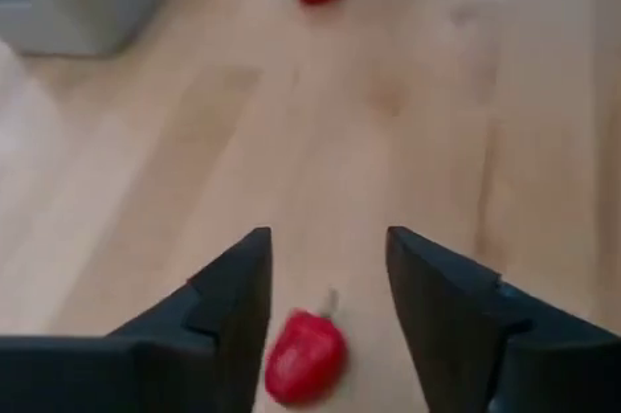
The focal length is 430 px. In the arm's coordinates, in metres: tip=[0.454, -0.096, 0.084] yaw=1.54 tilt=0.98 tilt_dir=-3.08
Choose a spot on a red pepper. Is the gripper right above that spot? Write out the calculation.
Red pepper: at (307, 358)
Going straight down, the gripper lands at: (342, 334)
Error right in the picture ≈ -0.014 m
Error up in the picture ≈ -0.009 m
Picture right, in the arm's axes = (cos(yaw), sin(yaw)) = (cos(1.54), sin(1.54)) = (0.031, 1.000)
Picture up, in the arm's axes = (-sin(yaw), cos(yaw)) = (-1.000, 0.031)
Move = error right · picture right + error up · picture up = -0.014 · (0.031, 1.000) + (-0.009) · (-1.000, 0.031) = (0.009, -0.014) m
Target = tip + move = (0.454, -0.096) + (0.009, -0.014) = (0.463, -0.110) m
Length of the move = √(0.009² + (-0.014)²) = 0.017 m
Lined up (within 0.02 m)? 0.017 < 0.02, so yes
